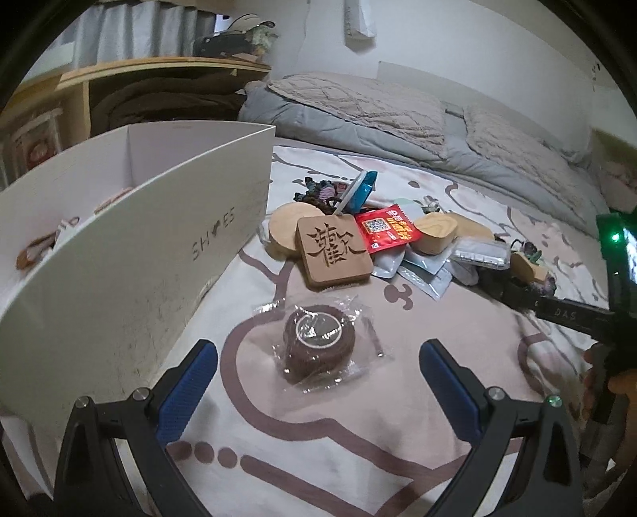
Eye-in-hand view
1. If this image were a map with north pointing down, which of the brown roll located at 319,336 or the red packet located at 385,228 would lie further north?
the brown roll
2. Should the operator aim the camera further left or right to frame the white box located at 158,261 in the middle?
left
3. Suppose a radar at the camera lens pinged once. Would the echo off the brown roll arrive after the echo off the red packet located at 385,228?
no
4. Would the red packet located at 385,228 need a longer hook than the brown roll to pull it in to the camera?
yes
